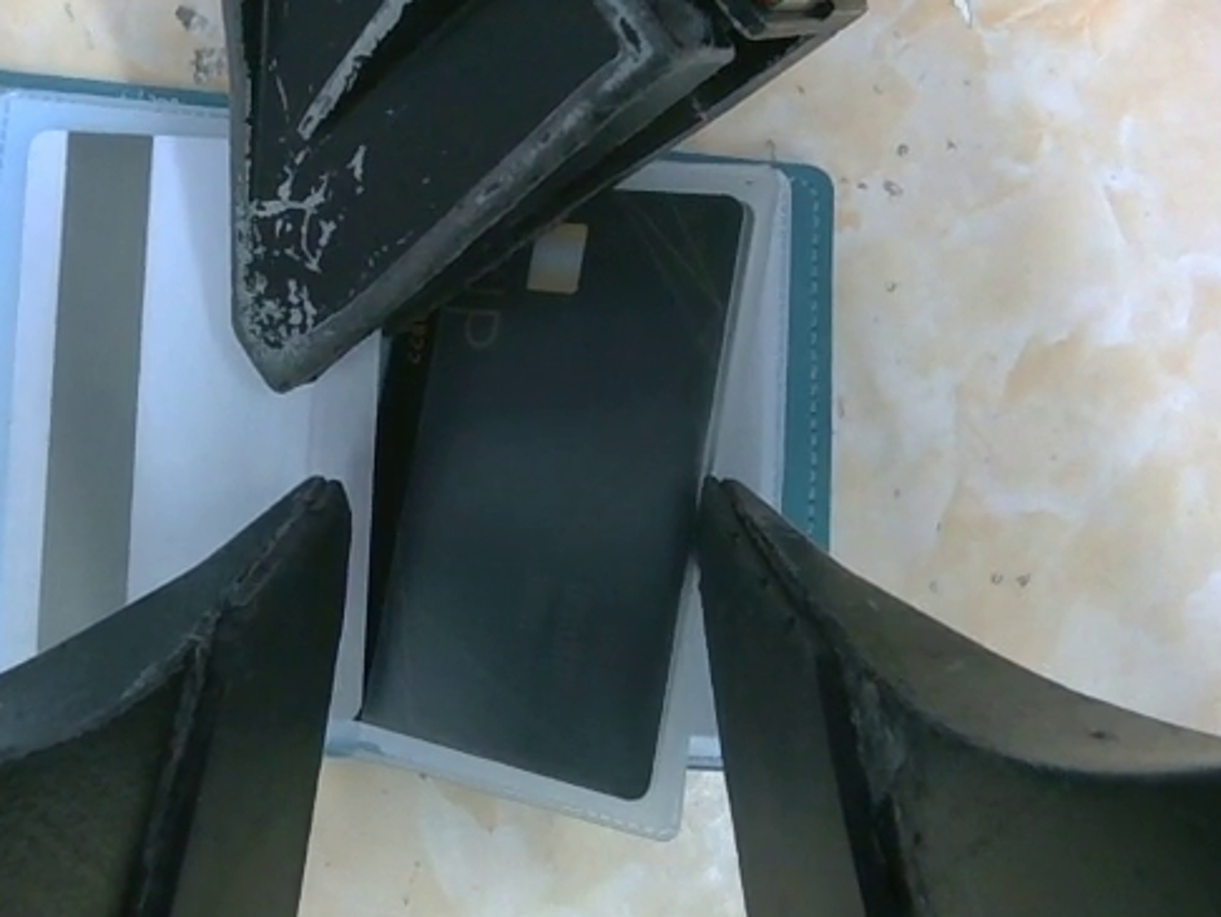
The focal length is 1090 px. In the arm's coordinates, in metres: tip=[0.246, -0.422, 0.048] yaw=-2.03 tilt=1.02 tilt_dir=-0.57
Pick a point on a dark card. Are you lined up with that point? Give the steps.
Dark card: at (548, 393)
Going straight down, the gripper lands at: (504, 509)
Gap right in the image ≈ 0.006 m
Gap up in the image ≈ 0.017 m
Image right, in the arm's axes = (cos(yaw), sin(yaw)) = (cos(-2.03), sin(-2.03)) = (-0.443, -0.896)
Image up, in the arm's axes = (-sin(yaw), cos(yaw)) = (0.896, -0.443)
Move = gap right × image right + gap up × image up = 0.006 × (-0.443, -0.896) + 0.017 × (0.896, -0.443) = (0.013, -0.013) m
New position = tip + move = (0.246, -0.422) + (0.013, -0.013) = (0.259, -0.435) m
Distance to move = √(0.013² + (-0.013)²) = 0.018 m
Lined up (within 0.02 m)? 0.018 < 0.02, so yes
